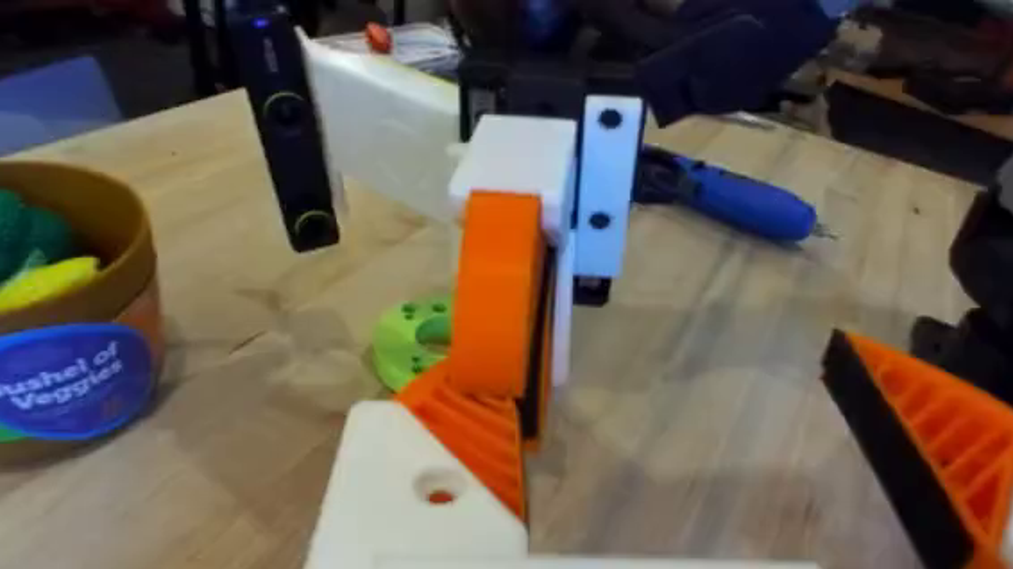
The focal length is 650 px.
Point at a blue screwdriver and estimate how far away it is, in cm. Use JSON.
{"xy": [731, 197], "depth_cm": 59.4}
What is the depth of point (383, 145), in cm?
27.9
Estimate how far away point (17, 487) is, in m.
0.30
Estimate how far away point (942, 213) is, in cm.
71.5
